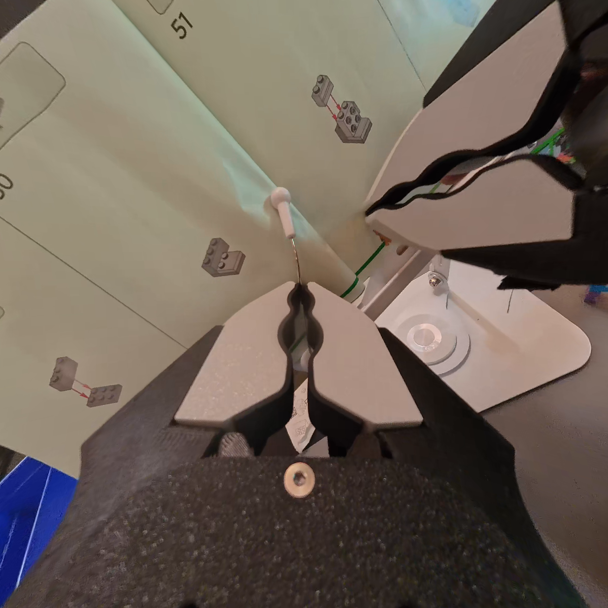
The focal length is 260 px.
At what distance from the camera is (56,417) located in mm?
131

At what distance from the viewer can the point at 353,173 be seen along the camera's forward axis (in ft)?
0.430

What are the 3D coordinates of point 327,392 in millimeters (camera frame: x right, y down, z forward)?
(7, 24, 71)

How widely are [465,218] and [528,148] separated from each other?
30.7cm

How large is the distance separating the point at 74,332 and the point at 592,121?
214 mm

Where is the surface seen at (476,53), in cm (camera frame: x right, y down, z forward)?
(5.5, -8.1, 8.2)

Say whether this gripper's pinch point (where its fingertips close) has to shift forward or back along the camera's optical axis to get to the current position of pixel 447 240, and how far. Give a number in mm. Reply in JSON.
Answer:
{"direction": "back", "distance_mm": 40}

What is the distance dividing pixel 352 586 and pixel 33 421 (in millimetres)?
172

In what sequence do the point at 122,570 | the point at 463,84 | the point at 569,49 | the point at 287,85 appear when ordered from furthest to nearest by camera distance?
1. the point at 287,85
2. the point at 463,84
3. the point at 569,49
4. the point at 122,570

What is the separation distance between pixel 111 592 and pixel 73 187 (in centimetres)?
12.9

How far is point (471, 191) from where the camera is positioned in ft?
0.303

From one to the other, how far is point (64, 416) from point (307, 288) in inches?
5.56

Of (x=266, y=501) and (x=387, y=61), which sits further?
(x=387, y=61)

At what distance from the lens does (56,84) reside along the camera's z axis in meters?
0.094

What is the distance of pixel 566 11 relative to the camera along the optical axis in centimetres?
6.5

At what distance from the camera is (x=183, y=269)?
11.8 centimetres

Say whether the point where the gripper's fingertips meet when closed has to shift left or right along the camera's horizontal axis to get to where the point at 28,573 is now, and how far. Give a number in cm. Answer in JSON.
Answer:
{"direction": "left", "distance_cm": 4.3}

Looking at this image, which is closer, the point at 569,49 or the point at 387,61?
the point at 569,49

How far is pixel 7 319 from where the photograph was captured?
4.44 inches

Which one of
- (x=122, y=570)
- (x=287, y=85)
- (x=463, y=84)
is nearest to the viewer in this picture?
(x=122, y=570)

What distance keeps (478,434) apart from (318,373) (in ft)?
0.137

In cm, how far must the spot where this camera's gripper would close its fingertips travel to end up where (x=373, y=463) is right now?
10.2

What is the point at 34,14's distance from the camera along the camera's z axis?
0.292ft

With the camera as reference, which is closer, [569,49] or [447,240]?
[569,49]

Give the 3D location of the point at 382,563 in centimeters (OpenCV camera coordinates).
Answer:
(1.2, 4.0, 4.0)

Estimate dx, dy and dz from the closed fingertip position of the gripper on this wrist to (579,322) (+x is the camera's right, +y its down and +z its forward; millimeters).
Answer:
(253, 26, 89)

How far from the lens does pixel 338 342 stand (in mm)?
88
